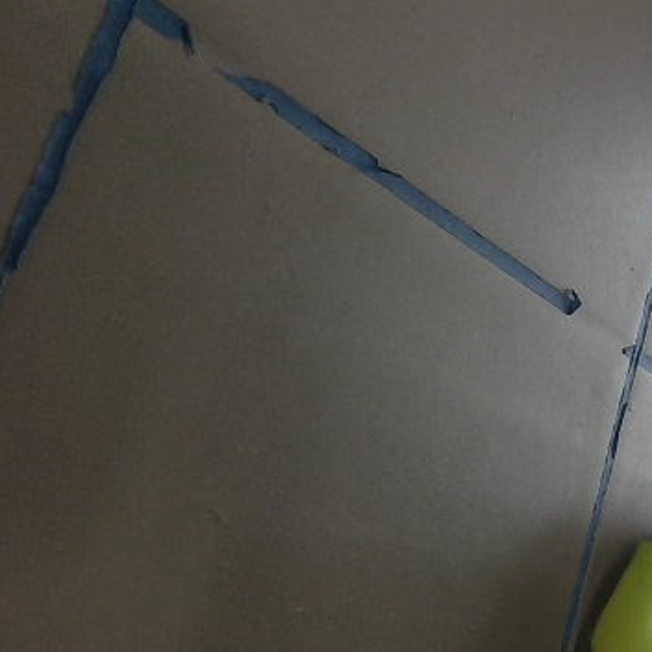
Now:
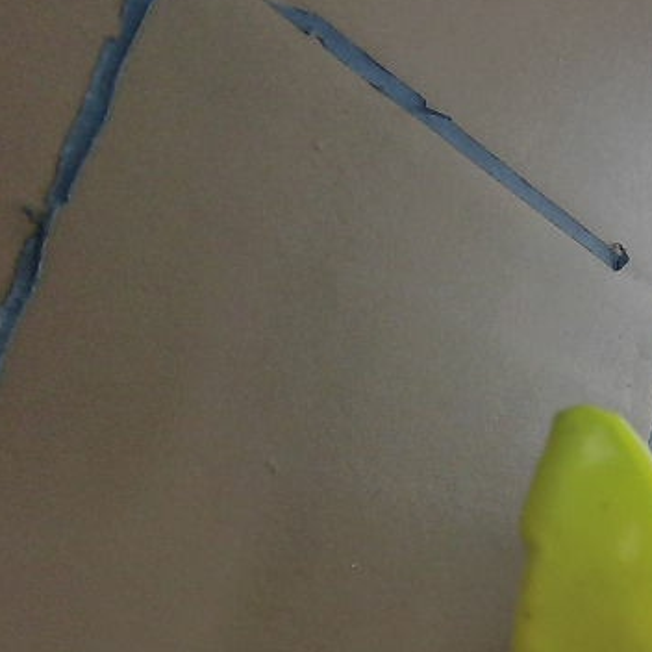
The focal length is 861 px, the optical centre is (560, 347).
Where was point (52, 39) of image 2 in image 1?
[7, 115]
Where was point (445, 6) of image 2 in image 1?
[398, 68]
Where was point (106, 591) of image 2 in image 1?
[51, 644]
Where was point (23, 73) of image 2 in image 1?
out of view
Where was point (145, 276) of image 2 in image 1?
[95, 338]
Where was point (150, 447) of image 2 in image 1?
[98, 502]
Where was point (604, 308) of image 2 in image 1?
[556, 352]
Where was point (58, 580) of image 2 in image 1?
[3, 635]
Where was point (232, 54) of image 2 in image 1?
[185, 123]
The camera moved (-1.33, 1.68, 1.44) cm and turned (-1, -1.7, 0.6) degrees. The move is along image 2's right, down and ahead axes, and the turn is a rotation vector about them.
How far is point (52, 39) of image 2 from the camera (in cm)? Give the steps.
In image 1: (7, 115)
Lens distortion: small
Without the rotation = (7, 115) rotated by (1, 1.7, -0.6) degrees = (37, 109)
Shift in y = 109 − 39 = 70 px
Pixels from centre = 109 − 347 = -238 px
Depth = (focal length × move down − pixels from centre × move ahead) / shift = (861 × 1.68 − (-238) × 1.44) / 70 = (1446.48 − (-342.72)) / 70 = 1789.2 / 70 = 25.6 cm
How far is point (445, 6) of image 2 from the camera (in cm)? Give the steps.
In image 1: (398, 68)
Lens distortion: small
Without the rotation = (398, 68) rotated by (1, 1.7, -0.6) degrees = (420, 54)
Shift in y = 54 − 6 = 48 px
Pixels from centre = 54 − 347 = -293 px
Depth = (focal length × move down − pixels from centre × move ahead) / shift = (861 × 1.68 − (-293) × 1.44) / 48 = (1446.48 − (-421.92)) / 48 = 1868.4 / 48 = 38.9 cm
